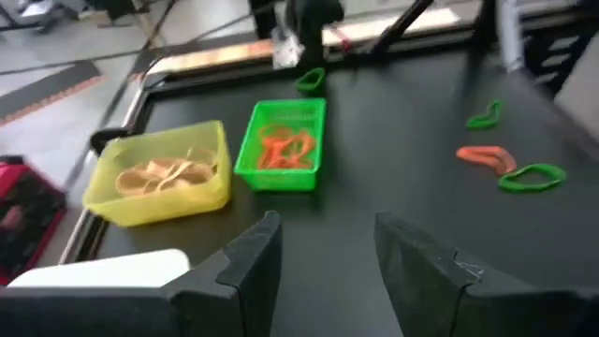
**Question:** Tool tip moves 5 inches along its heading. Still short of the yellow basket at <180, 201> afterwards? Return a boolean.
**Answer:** true

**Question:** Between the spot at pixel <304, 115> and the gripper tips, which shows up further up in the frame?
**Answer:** the spot at pixel <304, 115>

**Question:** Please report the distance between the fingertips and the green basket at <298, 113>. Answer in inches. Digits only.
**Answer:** 16.7

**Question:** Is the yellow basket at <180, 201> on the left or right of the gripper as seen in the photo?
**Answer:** left

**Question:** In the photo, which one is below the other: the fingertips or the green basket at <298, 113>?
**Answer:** the fingertips

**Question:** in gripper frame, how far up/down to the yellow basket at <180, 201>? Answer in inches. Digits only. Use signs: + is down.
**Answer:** 4.9

